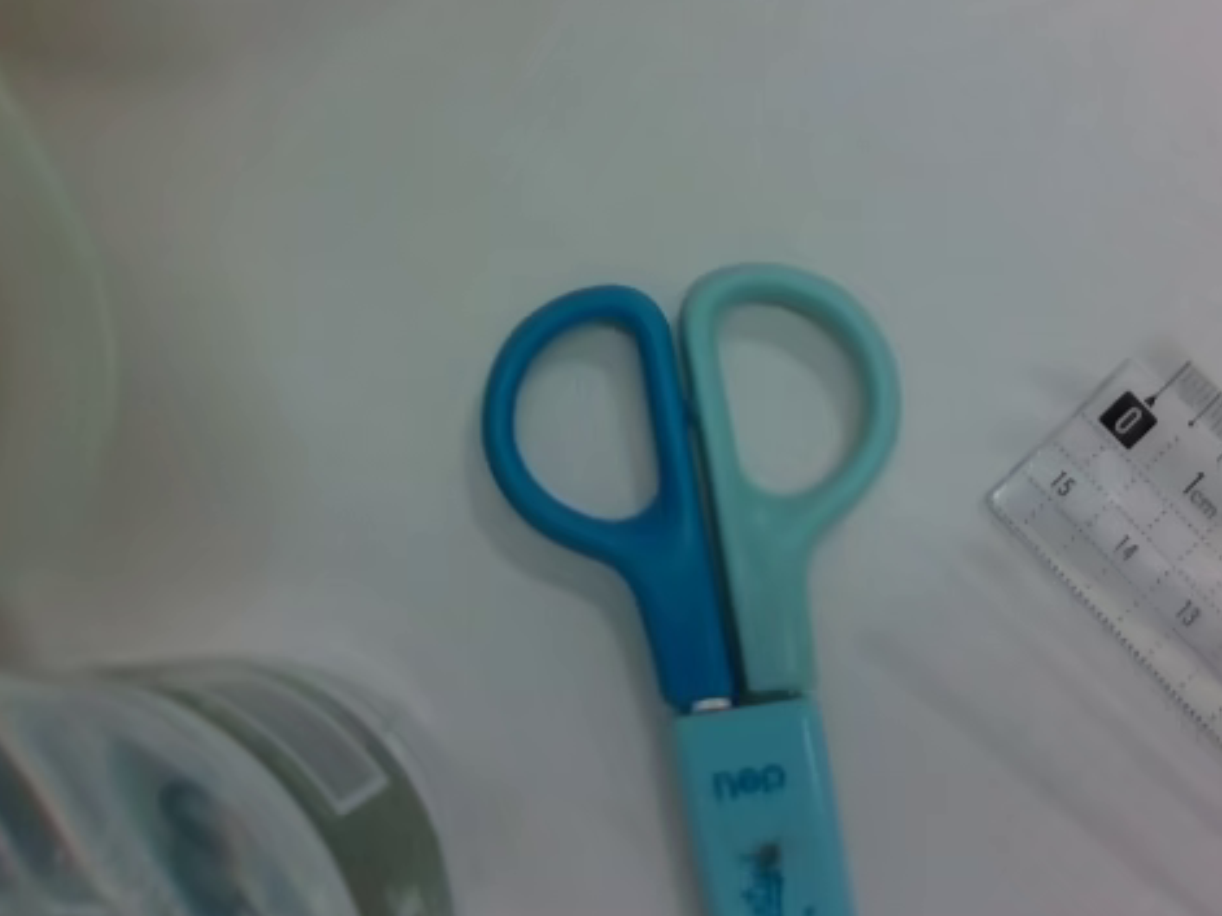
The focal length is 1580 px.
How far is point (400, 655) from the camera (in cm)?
21.1
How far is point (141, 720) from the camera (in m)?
0.125
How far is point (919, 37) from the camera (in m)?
0.221
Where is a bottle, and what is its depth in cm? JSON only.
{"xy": [221, 797], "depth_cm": 12.6}
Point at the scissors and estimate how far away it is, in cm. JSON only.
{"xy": [730, 642], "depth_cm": 20.6}
